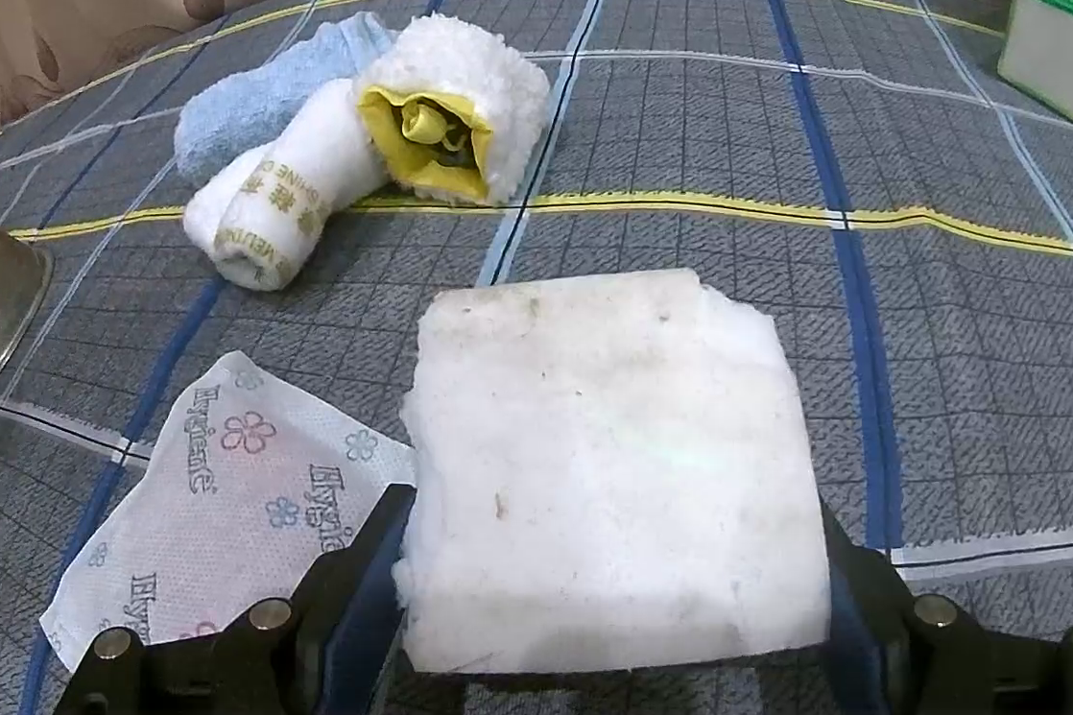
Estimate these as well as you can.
The direct distance between the white foam block at (616, 477) and the floral sachet at (247, 496) works out to 8.3 cm.
A gripper closing on the white foam block needs an opening of about 6.7 cm.
The distance between the lens and the white foam block is 9.3 cm.
